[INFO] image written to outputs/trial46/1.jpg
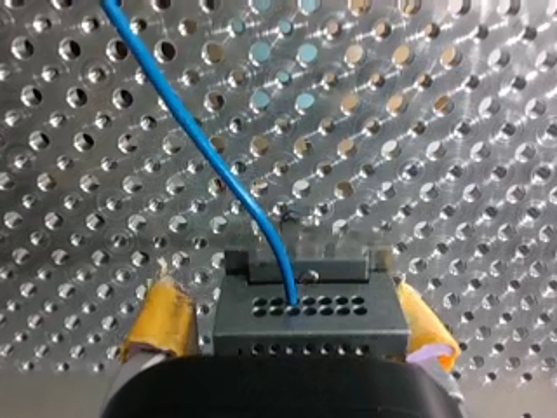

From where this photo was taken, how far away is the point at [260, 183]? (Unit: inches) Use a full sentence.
From the lens, the point at [260, 183] is about 9.8 inches away.
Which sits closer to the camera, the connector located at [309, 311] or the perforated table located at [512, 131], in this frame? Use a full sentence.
In this photo, of the connector located at [309, 311] and the perforated table located at [512, 131], the one closer to the camera is the connector.
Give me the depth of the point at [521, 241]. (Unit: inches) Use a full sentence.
The range from the camera to the point at [521, 241] is 10.2 inches.
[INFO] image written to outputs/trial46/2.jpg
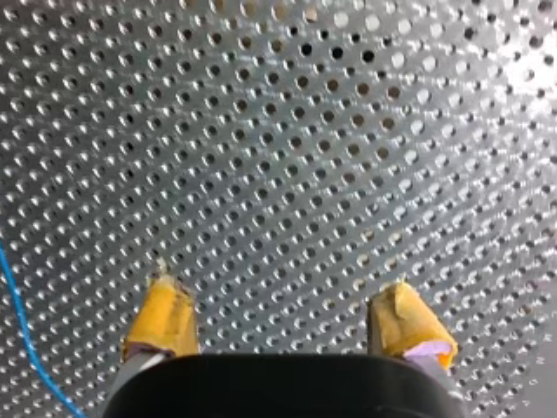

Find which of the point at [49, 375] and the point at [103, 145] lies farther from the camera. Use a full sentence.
Comparing the point at [103, 145] and the point at [49, 375], the more distant object is the point at [49, 375].
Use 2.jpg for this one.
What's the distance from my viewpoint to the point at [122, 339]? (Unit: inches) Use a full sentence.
The camera is separated from the point at [122, 339] by 17.0 inches.
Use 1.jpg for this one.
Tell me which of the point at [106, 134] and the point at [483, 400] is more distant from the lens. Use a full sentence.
Of the point at [106, 134] and the point at [483, 400], the more distant from the viewpoint is the point at [483, 400].
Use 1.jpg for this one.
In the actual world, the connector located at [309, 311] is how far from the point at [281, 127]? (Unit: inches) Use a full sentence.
The actual distance between the connector located at [309, 311] and the point at [281, 127] is close to 5.3 inches.
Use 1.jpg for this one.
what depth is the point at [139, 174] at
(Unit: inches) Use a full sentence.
The camera sees the point at [139, 174] at a depth of 9.7 inches.
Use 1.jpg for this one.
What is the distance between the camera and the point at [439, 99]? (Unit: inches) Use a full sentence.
The picture puts the point at [439, 99] at a depth of 9.1 inches.
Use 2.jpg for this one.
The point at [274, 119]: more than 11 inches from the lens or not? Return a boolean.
True
